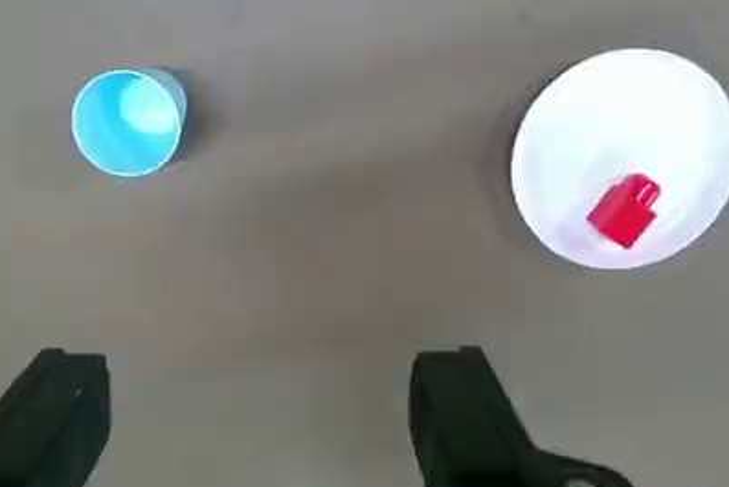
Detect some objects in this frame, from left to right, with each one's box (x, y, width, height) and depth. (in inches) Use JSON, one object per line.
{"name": "blue cup", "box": [72, 68, 115, 110], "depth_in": 22.5}
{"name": "red block", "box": [588, 173, 73, 77], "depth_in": 22.7}

